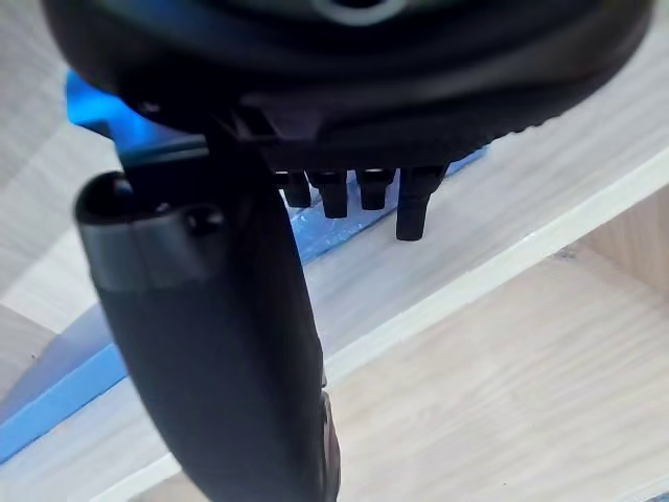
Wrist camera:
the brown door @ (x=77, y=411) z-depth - not in view
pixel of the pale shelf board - (x=501, y=210)
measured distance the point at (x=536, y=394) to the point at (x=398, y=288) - 29.3cm
